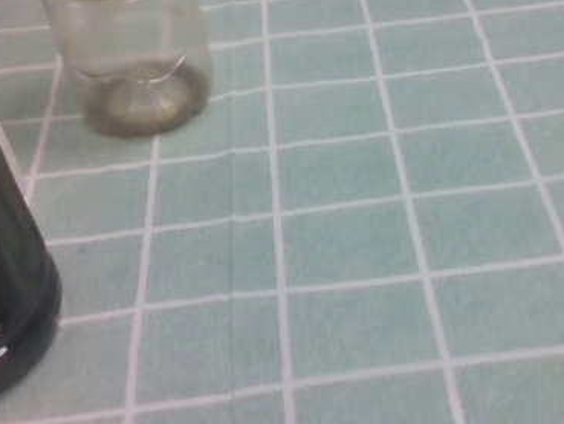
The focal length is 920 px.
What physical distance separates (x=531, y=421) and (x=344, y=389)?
0.056 meters

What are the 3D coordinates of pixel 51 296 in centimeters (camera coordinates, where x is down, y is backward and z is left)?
(2.7, -30.9, 7.5)

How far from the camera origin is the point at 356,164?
1.187 ft

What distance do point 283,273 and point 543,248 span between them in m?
0.090

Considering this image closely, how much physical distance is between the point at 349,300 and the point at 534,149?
10.4 centimetres

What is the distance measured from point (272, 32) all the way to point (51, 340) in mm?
196

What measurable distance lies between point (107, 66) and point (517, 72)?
0.171 meters

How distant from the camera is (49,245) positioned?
348 mm

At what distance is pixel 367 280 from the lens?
12.36 inches

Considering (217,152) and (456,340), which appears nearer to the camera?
(456,340)

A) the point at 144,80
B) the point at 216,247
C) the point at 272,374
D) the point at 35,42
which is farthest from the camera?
the point at 35,42

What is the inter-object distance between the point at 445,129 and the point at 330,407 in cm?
14.2

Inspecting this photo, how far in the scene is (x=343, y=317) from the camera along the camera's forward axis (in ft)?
0.994

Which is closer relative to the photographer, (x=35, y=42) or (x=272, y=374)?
(x=272, y=374)

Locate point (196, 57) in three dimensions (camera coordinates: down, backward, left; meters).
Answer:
(-0.064, -0.385, 0.035)

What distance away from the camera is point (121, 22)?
0.357 m

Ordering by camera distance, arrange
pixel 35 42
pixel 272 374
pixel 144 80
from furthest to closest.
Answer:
1. pixel 35 42
2. pixel 144 80
3. pixel 272 374

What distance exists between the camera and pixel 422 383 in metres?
0.280

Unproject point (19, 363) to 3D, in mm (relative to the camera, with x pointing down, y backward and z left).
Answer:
(47, -296, 81)

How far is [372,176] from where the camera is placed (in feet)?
1.163

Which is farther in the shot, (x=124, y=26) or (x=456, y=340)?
(x=124, y=26)

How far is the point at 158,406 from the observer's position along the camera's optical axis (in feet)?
0.940

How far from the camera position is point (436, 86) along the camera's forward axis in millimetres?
394
